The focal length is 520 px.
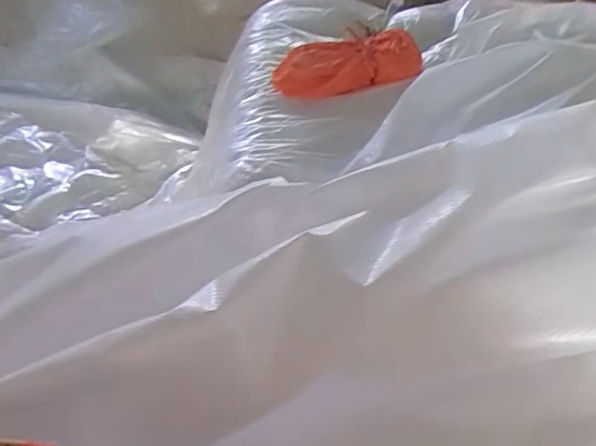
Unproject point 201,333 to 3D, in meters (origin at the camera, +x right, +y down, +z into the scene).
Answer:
(-0.053, 0.061, 0.288)

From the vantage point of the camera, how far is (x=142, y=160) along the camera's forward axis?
1.496m

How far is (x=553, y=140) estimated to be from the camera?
27.9cm

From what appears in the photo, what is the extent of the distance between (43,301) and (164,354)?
11.7cm

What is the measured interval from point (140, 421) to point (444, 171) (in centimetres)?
22.9

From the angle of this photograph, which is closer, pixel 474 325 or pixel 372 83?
pixel 474 325

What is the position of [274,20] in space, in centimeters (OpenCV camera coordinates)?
(-4.9, -41.8, 107.8)

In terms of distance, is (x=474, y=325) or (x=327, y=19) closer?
(x=474, y=325)

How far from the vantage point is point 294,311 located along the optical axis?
11.04 inches

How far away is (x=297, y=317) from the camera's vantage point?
28.1 centimetres

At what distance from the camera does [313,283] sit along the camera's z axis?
0.280 m

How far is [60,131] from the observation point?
1.564 m

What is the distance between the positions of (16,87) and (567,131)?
2.031 meters

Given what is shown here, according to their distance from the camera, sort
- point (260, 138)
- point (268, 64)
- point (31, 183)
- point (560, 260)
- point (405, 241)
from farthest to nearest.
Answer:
point (31, 183) → point (268, 64) → point (260, 138) → point (405, 241) → point (560, 260)

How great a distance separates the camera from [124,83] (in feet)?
5.470

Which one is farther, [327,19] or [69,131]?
[69,131]

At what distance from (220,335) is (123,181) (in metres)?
1.214

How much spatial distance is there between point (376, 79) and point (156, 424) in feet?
2.408

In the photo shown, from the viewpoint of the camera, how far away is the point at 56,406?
0.302 metres

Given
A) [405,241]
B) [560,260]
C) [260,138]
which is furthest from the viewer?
[260,138]

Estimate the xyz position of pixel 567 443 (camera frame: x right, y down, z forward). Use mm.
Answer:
(128, 105, 252)

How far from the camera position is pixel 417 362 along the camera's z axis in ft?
0.908

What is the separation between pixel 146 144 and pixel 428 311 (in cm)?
136.0
